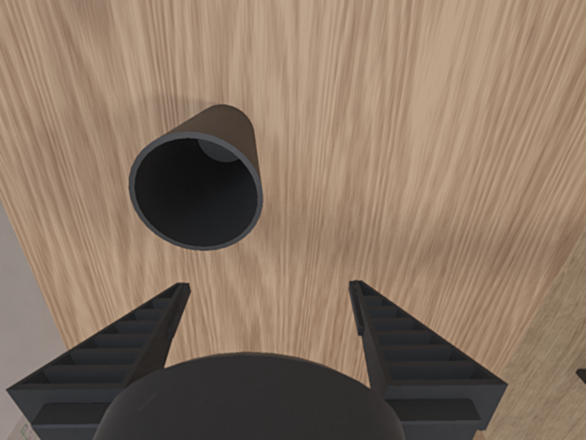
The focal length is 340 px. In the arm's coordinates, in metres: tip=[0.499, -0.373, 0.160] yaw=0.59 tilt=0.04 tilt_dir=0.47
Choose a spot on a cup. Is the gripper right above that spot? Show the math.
Cup: at (200, 181)
Going straight down, the gripper lands at: (273, 139)
Error right in the image ~ -0.054 m
Error up in the image ~ -0.017 m
Image right, in the arm's axes = (cos(yaw), sin(yaw)) = (cos(0.59), sin(0.59)) = (0.831, 0.556)
Image up, in the arm's axes = (-sin(yaw), cos(yaw)) = (-0.556, 0.831)
Move = error right * image right + error up * image up = -0.054 * (0.831, 0.556) + (-0.017) * (-0.556, 0.831) = (-0.035, -0.044) m
New position = tip + move = (0.499, -0.373) + (-0.035, -0.044) = (0.464, -0.417) m
Length of the move = sqrt((-0.035)**2 + (-0.044)**2) = 0.056 m
Lined up (within 0.02 m)? 0.056 >= 0.02, so no
